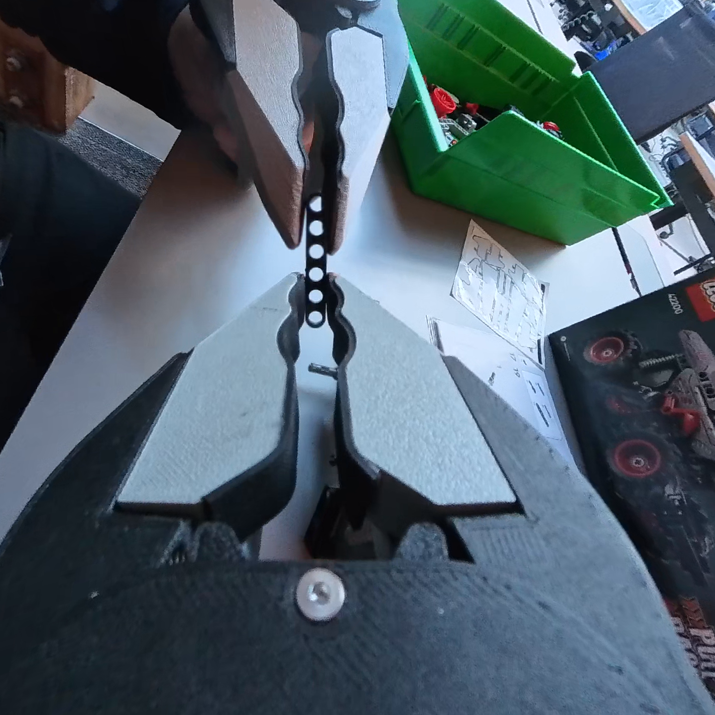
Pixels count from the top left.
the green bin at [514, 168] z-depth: 34.1 cm.
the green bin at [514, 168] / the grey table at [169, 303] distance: 30.1 cm.
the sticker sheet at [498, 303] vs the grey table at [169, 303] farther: The sticker sheet.
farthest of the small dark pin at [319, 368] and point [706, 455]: Point [706, 455].
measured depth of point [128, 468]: 6.8 cm.
